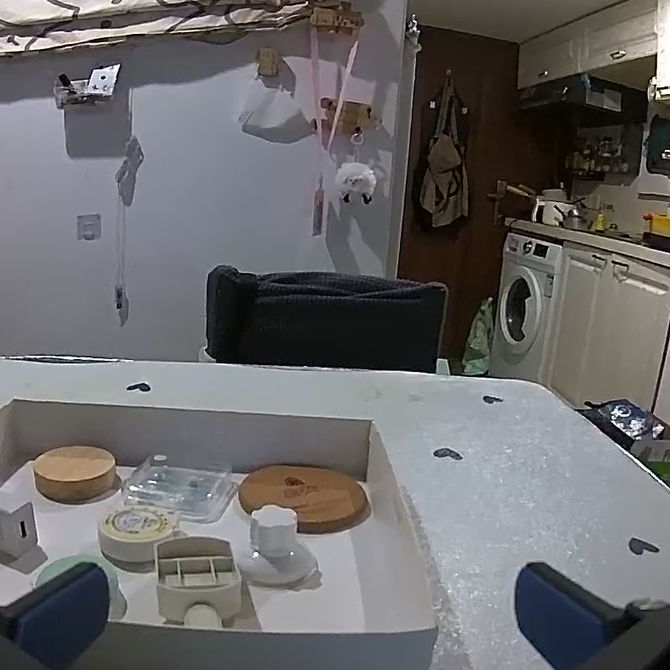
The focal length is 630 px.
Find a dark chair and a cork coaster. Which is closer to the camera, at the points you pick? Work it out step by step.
Dark chair: pixel (325, 320), depth: about 93.8 cm
Cork coaster: pixel (304, 494), depth: about 47.4 cm
Comparison: 47.4 < 93.8
Answer: cork coaster
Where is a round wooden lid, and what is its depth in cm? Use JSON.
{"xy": [75, 474], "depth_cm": 45.2}
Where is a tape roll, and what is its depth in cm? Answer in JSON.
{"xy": [139, 532], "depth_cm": 38.5}
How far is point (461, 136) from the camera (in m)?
3.20
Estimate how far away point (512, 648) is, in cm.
33.3
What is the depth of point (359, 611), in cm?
35.9
